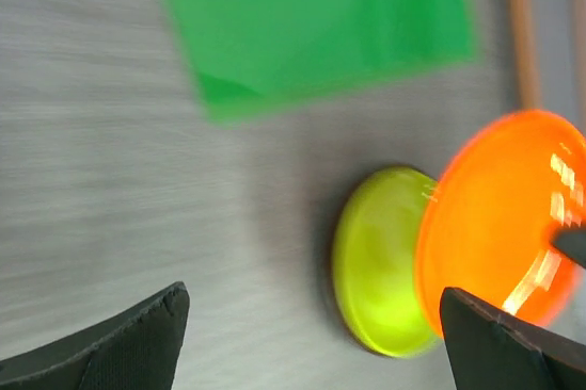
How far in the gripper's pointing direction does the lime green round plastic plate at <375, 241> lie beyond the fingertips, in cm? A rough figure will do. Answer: 13 centimeters
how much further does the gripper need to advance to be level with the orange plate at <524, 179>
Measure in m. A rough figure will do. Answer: 0.12 meters
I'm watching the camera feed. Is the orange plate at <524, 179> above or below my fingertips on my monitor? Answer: above
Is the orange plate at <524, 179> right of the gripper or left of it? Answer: right
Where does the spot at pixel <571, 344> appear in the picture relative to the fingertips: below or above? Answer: below
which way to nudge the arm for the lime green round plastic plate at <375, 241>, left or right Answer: right
